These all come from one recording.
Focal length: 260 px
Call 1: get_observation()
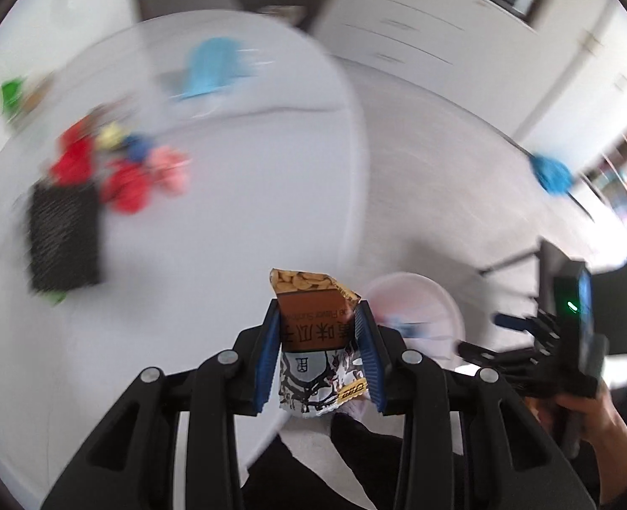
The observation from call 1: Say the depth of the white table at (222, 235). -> 234mm.
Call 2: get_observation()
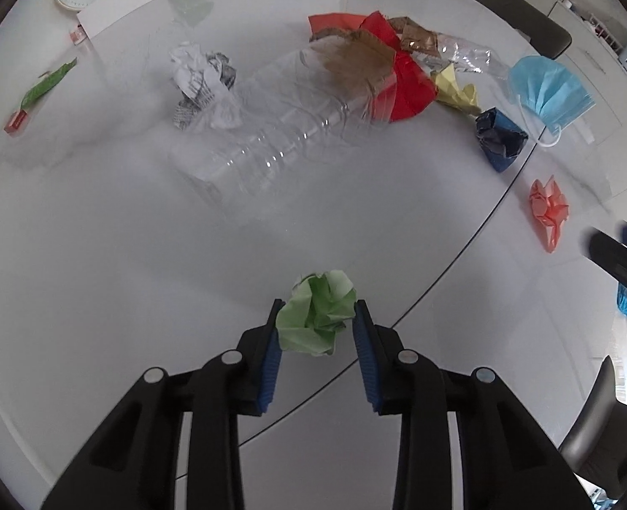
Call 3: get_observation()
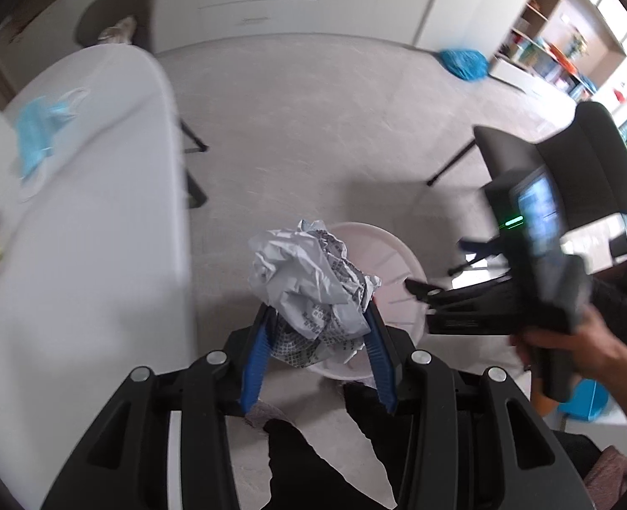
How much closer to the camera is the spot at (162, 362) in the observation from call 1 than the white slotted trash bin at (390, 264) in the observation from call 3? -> 279mm.
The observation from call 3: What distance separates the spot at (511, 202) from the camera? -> 117mm.
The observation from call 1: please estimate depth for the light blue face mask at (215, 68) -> 273mm.
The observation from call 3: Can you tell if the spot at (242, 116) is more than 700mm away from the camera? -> Yep.
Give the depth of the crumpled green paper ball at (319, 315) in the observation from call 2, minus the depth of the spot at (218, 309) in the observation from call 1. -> -108mm.
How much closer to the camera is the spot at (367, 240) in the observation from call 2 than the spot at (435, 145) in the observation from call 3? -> 1025mm.
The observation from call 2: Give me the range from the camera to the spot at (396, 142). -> 162mm.
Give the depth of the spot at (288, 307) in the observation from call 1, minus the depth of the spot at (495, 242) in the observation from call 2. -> -35mm.
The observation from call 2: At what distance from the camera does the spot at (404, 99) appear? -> 160mm.
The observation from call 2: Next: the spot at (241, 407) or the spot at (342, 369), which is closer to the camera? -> The spot at (241, 407).
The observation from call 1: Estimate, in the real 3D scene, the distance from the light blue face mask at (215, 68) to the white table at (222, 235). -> 247mm.
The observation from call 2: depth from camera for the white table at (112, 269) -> 135mm.
